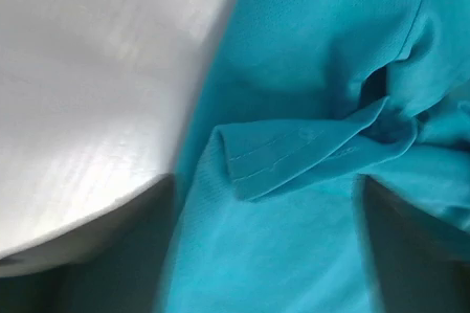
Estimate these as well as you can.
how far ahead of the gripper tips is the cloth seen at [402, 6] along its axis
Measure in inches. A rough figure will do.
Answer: 3 in
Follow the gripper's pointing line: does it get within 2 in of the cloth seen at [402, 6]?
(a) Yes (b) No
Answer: b
